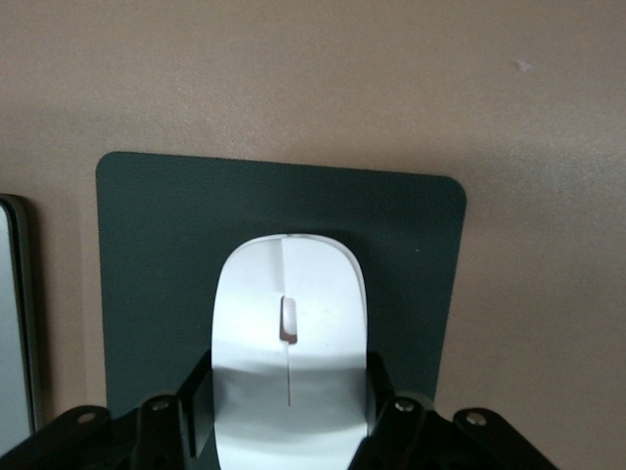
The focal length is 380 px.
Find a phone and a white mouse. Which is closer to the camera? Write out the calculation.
Phone: pixel (21, 397), depth ≈ 18.2 cm
White mouse: pixel (290, 340), depth ≈ 13.5 cm
Depths: 13.5 < 18.2
Answer: white mouse
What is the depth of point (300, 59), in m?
0.154
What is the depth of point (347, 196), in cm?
16.4
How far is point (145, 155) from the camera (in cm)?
16.5
